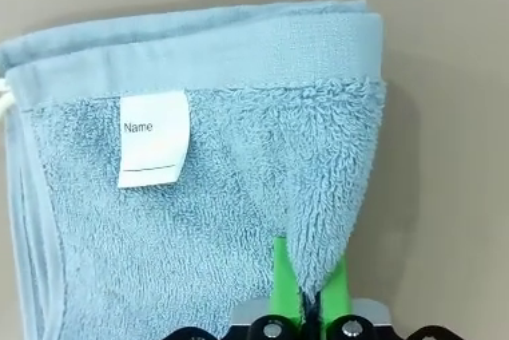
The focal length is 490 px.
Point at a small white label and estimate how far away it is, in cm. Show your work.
Position in the image: (154, 119)
Edge pixels: (153, 94), (153, 184)
Size in the image = 184 - 94 = 90 px
Physical size: about 2.8 cm
Depth = focal length * physical size / size in the image = 490 * 2.8 / 90 = 15.2 cm
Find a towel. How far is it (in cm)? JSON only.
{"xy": [122, 267], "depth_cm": 16.1}
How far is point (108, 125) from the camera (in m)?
0.154
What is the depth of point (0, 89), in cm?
16.8
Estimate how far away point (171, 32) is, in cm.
14.4
